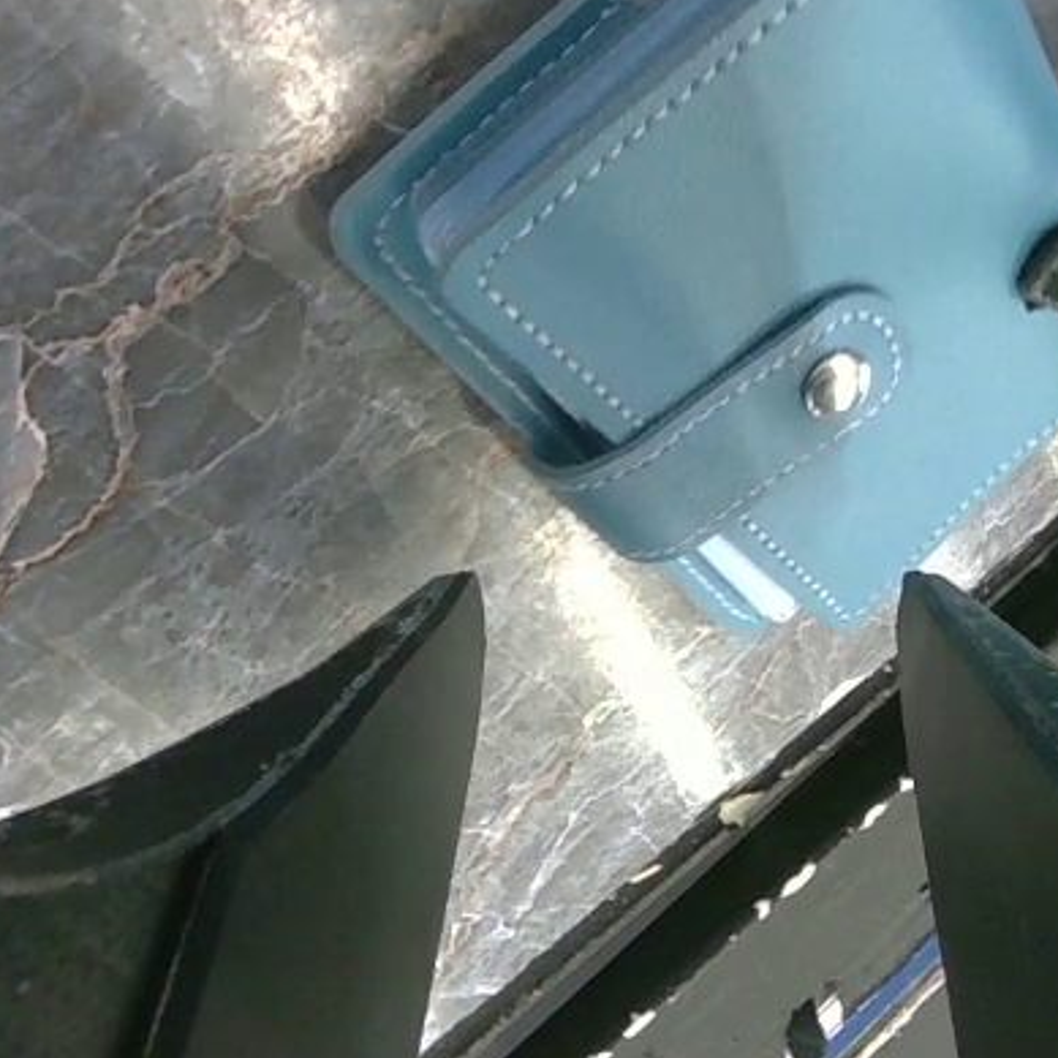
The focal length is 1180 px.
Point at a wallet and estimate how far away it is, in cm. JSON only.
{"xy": [697, 229], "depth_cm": 13.3}
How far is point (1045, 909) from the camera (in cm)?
8.7
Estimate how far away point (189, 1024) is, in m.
0.064
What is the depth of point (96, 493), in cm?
12.9
